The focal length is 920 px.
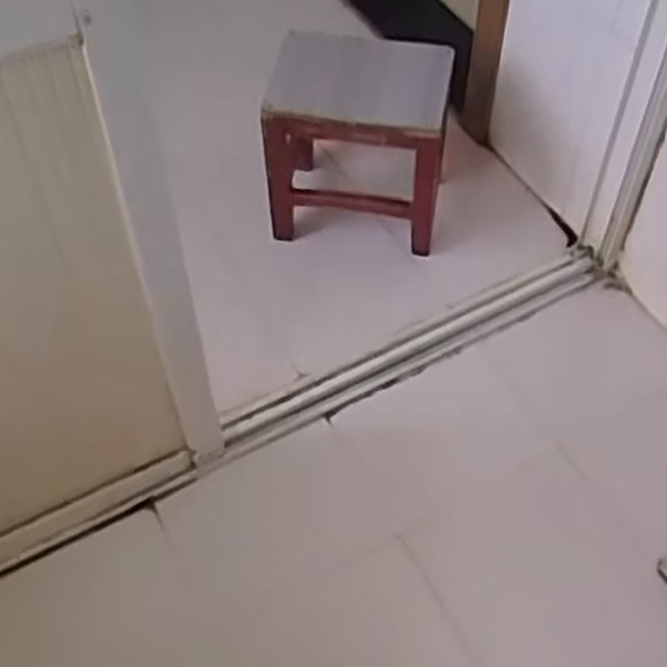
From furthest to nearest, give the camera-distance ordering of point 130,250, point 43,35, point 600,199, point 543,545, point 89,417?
point 600,199
point 543,545
point 89,417
point 130,250
point 43,35

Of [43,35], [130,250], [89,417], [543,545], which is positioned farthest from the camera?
[543,545]

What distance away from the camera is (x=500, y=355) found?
62.39 inches

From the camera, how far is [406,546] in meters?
1.38

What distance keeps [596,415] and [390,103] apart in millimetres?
647

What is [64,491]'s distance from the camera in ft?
4.40

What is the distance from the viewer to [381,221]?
5.332 feet

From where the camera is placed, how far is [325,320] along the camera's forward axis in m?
1.68

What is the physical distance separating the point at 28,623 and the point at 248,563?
1.086ft

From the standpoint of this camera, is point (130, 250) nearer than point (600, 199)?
Yes

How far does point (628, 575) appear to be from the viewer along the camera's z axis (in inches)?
53.04

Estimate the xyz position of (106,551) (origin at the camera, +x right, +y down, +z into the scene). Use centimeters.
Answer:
(-33.8, 32.2, 140.4)

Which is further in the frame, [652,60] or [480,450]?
[480,450]

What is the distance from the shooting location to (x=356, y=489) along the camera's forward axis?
1.46 metres

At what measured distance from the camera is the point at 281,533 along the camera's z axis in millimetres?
1429

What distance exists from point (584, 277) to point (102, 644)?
3.297 ft

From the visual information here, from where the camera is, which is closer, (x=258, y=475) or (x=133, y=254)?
(x=133, y=254)

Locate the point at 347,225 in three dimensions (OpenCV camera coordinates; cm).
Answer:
(2.6, -19.6, 163.7)

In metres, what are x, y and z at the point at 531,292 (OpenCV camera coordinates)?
(0.359, -0.076, 1.654)

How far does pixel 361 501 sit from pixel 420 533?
0.10 metres

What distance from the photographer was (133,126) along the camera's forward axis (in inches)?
54.96

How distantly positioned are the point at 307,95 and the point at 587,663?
3.352 ft

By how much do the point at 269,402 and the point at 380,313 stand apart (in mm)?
296
